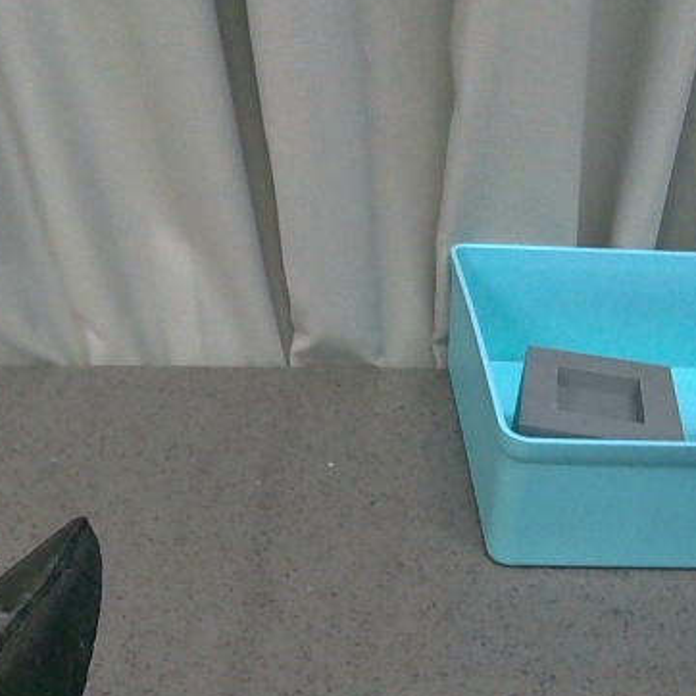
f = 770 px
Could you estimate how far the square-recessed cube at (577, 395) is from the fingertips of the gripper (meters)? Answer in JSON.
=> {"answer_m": 0.395}
